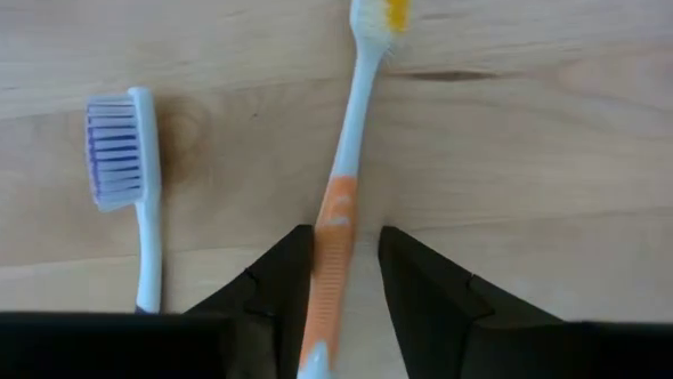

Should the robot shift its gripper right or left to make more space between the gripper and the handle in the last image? right
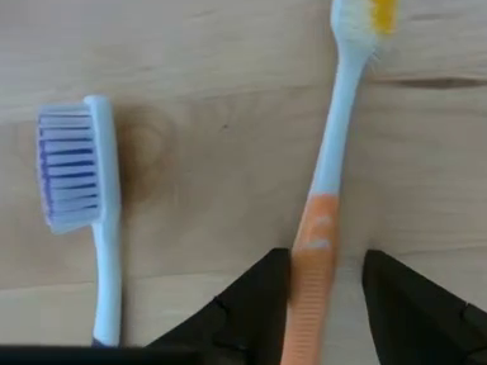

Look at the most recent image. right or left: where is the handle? left
